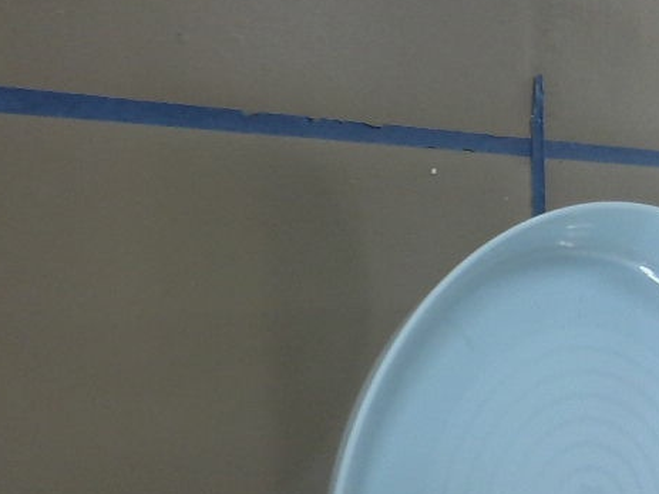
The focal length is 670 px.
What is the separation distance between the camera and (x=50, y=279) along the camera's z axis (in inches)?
9.45

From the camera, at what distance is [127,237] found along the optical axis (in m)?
0.255

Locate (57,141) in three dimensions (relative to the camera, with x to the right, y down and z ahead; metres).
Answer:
(-0.101, -0.039, 0.244)

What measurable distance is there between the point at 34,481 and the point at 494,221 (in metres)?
0.236

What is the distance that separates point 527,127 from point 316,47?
4.92 inches

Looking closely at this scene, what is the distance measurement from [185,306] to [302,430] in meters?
0.074

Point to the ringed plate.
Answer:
(551, 413)

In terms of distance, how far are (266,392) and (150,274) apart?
0.227 ft

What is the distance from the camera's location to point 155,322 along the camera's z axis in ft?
0.846

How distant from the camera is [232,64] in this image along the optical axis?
278 millimetres

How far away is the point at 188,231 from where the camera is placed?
0.266m

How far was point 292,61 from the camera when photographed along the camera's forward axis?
29.2cm

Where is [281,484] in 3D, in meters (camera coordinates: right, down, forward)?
(-0.020, 0.099, 0.279)

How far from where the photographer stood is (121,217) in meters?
0.254

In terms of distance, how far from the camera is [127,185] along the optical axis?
0.838 feet

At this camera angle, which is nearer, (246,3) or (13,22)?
(13,22)

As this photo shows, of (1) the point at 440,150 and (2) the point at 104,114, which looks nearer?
(2) the point at 104,114
